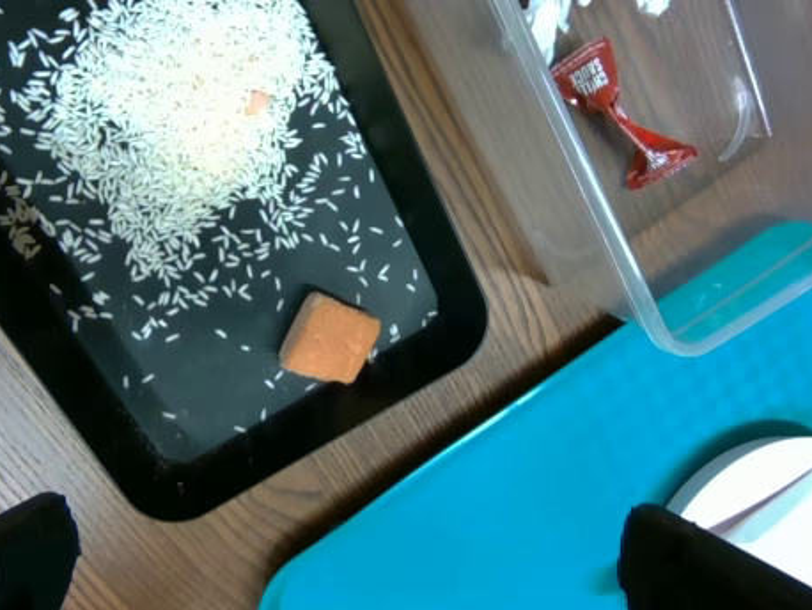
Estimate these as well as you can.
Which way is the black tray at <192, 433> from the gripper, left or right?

left

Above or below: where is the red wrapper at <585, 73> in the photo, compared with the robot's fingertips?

above

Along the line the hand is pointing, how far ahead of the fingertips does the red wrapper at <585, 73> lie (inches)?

9.1 inches

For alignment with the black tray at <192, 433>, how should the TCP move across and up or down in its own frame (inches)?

left: 3.1 inches and down: 4.2 inches

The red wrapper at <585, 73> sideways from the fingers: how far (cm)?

right: 11.5 centimetres

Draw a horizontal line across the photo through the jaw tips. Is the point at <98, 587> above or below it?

below

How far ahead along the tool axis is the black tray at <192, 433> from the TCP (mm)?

167 millimetres

